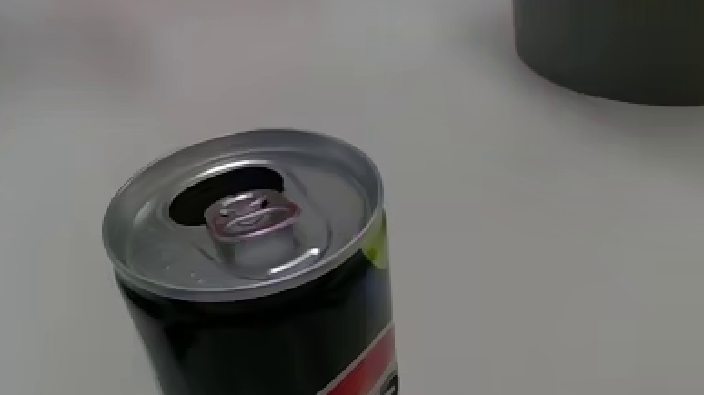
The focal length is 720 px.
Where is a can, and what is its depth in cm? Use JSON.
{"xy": [262, 303], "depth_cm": 11.5}
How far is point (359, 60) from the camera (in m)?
0.42
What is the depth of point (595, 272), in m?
0.26
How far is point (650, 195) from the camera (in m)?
0.29
